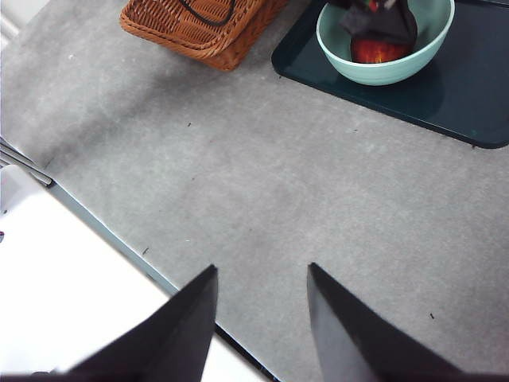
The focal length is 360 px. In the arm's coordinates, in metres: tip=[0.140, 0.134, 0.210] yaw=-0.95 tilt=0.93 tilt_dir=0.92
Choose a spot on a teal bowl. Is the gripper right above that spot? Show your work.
Teal bowl: pixel (433, 15)
Spot straight below the gripper: (349, 340)
Error right in the picture ≈ 0.114 m
Error up in the picture ≈ 0.275 m
Picture right, in the arm's axes = (cos(yaw), sin(yaw)) = (cos(-0.95), sin(-0.95)) = (0.582, -0.813)
Picture up, in the arm's axes = (-sin(yaw), cos(yaw)) = (0.813, 0.582)
Move = error right · picture right + error up · picture up = 0.114 · (0.582, -0.813) + 0.275 · (0.813, 0.582) = (0.290, 0.067) m
Target = tip + move = (0.140, 0.134) + (0.290, 0.067) = (0.430, 0.201) m
Distance to move = √(0.290² + 0.067²) = 0.298 m
Lined up (within 0.02 m)? 0.298 ≥ 0.02, so no
